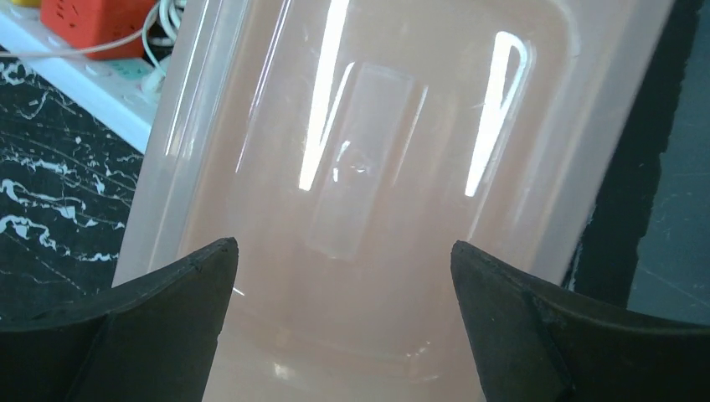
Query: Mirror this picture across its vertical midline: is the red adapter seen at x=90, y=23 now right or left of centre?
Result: Right.
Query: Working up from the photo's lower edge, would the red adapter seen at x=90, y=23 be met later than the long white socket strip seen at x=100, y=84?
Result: Yes.
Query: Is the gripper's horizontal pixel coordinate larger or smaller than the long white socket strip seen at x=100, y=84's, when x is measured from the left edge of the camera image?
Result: Larger.
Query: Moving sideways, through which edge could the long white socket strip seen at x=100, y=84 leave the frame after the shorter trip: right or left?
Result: Left.
